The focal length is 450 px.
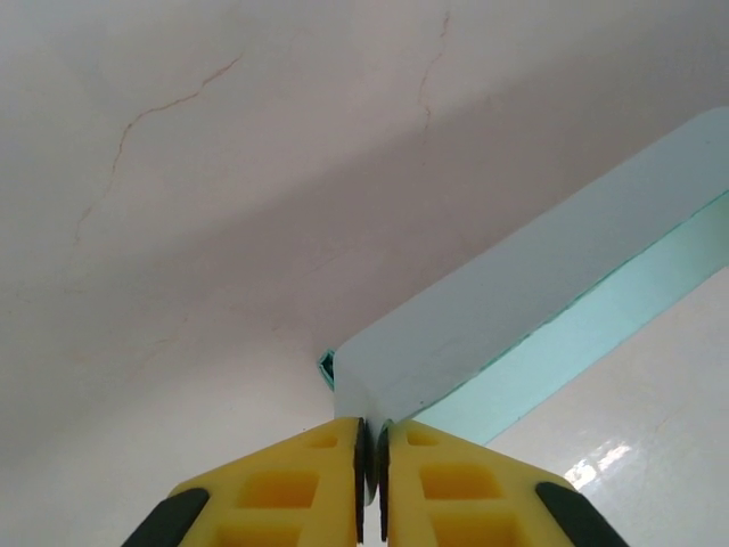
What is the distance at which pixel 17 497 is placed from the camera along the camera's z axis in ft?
0.615

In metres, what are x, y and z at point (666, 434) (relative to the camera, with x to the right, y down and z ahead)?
(0.153, 0.082, 0.225)

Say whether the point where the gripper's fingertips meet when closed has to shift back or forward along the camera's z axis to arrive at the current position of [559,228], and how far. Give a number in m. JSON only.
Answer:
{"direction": "forward", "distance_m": 0.023}

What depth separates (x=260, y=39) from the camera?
24.6cm

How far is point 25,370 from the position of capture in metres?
0.198

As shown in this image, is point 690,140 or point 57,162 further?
point 57,162

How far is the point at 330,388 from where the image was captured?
21.0 cm

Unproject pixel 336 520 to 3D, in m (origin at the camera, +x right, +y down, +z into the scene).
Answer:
(-0.004, 0.032, 0.057)

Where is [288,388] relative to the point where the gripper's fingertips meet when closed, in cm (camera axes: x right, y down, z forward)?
(-3.7, 1.9, 11.6)

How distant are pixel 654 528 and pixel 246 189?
26.0 centimetres

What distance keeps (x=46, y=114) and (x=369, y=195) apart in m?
0.168

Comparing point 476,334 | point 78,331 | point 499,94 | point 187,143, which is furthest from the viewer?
point 499,94

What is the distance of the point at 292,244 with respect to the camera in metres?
0.224

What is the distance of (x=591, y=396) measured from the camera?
0.225 meters

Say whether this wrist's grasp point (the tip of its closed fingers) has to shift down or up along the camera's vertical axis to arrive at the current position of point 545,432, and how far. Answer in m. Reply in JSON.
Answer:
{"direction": "down", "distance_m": 0.043}

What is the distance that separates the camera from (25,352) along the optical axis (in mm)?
200

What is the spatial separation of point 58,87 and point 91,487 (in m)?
0.195

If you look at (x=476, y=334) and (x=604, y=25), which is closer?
(x=476, y=334)

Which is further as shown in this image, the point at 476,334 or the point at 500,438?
the point at 500,438

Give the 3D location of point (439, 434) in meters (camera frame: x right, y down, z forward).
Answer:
(0.013, 0.029, 0.081)

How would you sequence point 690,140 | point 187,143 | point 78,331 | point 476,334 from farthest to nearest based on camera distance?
point 187,143
point 78,331
point 690,140
point 476,334

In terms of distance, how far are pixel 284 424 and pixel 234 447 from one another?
24mm

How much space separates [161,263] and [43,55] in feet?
0.424

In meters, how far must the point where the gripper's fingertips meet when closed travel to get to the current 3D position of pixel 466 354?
0.026

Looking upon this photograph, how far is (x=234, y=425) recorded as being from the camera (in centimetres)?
20.3

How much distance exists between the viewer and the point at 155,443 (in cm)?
19.8

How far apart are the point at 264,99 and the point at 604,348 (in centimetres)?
20.0
